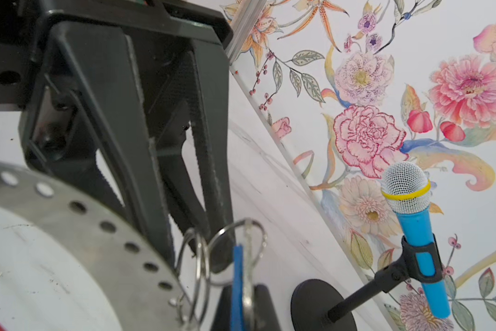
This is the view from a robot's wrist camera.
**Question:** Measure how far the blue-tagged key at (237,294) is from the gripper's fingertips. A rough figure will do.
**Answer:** 2 centimeters

